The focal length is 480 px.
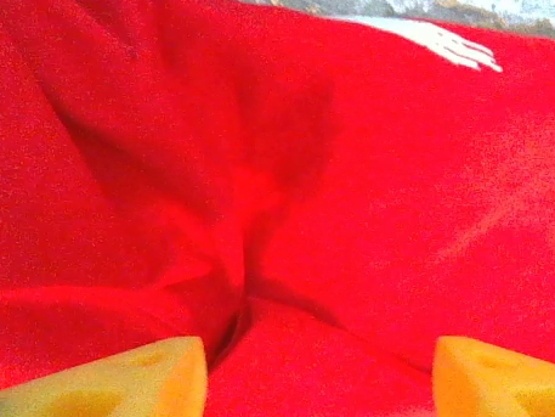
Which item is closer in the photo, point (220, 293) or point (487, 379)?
point (487, 379)

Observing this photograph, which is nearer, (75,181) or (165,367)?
(165,367)

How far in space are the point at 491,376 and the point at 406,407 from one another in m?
0.09

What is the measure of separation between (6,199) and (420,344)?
127 mm

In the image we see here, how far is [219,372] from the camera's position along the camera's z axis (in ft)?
0.45

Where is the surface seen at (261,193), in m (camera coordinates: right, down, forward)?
(-0.004, -0.004, 0.134)

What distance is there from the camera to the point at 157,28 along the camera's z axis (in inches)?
4.46

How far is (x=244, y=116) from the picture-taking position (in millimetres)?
124

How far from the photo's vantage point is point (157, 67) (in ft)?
0.38

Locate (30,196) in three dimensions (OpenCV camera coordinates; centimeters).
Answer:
(-5.9, -0.3, 11.9)

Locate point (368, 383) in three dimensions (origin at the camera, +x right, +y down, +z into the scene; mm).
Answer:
(29, 54, 149)

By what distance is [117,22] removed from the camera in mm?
111

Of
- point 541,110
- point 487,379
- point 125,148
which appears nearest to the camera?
point 487,379

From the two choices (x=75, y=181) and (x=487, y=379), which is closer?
(x=487, y=379)

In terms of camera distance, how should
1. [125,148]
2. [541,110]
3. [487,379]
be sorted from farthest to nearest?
[541,110], [125,148], [487,379]

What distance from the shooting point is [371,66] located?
12.3 centimetres

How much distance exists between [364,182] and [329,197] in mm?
11

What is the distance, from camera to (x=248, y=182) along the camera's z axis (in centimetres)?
13.3

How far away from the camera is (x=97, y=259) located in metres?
0.13

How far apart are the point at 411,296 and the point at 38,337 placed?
4.15 inches

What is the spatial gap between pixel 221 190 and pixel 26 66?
5.4 cm

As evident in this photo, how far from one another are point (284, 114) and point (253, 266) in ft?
0.15

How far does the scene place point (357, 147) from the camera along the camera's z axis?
0.427 feet
